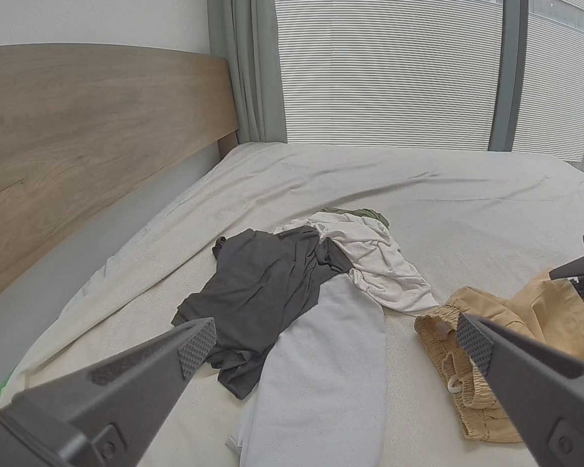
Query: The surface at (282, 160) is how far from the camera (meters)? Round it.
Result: 1.11m
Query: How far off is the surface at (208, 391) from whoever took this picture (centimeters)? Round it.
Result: 32cm
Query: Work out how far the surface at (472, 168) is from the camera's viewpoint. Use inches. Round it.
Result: 37in
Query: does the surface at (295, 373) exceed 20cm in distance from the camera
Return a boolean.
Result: true
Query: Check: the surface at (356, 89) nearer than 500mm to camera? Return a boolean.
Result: false
